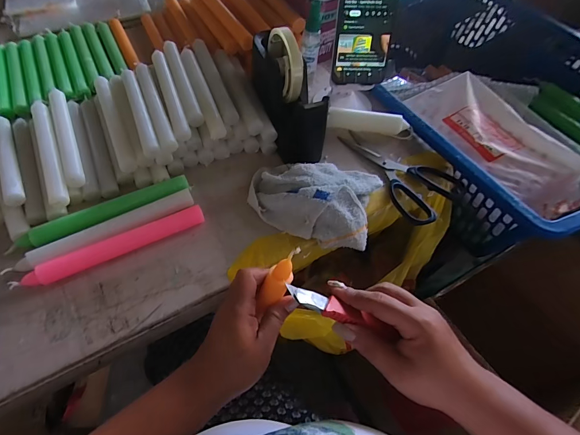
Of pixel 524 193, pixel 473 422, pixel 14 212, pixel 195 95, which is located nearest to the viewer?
pixel 473 422

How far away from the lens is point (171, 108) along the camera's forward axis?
17.55 inches

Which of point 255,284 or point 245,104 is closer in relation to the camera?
point 255,284

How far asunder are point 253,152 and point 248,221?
0.383ft

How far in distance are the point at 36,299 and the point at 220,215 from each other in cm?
22.5

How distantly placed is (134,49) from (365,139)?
0.457 m

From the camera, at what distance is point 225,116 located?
44.8cm

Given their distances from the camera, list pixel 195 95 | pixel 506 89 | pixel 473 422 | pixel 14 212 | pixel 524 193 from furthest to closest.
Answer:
pixel 506 89
pixel 524 193
pixel 195 95
pixel 14 212
pixel 473 422

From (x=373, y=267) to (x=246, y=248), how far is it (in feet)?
0.877

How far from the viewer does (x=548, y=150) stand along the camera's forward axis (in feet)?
1.790

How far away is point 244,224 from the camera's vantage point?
0.416 m

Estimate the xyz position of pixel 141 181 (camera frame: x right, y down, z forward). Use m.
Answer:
(-0.197, -0.047, 0.418)

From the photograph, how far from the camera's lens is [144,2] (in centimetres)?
67.1

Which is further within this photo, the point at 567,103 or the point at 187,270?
the point at 567,103

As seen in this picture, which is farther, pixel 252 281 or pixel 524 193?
pixel 524 193

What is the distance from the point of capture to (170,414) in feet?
0.841

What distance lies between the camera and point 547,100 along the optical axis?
2.284 feet

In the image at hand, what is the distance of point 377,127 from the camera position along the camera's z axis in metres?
0.514

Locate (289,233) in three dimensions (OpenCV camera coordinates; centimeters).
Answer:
(-0.3, 2.0, 40.9)

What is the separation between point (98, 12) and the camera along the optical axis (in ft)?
2.119

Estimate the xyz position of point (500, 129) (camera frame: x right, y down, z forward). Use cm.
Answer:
(34.7, -14.6, 58.7)

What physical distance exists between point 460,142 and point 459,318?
47.5cm

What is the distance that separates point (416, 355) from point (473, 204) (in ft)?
1.055
